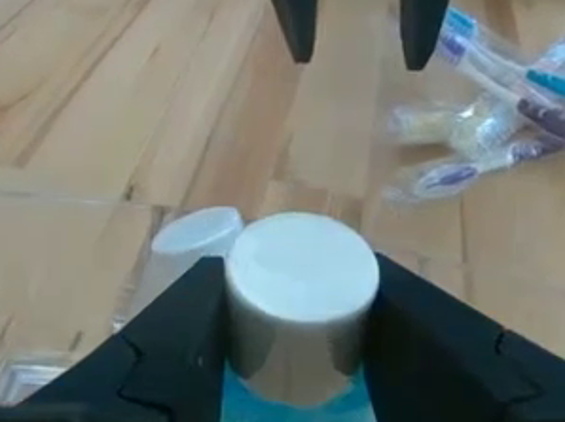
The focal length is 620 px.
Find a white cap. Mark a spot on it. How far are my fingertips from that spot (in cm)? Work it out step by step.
Where the fingertips would meet: pixel (296, 279), depth ≈ 11.0 cm
White cap: pixel (300, 258), depth ≈ 9.1 cm
Forward = object depth - fingertip depth = 9.1 - 11.0 = -1.9 cm
Right of the fingertips ≈ -0.1 cm
Down from the fingertips ≈ -0.6 cm
Total distance = sqrt(forward^2 + right^2 + down^2) = sqrt((-1.9)^2 + (-0.1)^2 + (-0.6)^2) = 2.0 cm
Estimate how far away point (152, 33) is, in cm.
37.8
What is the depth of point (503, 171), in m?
0.302
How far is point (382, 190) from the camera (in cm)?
28.6
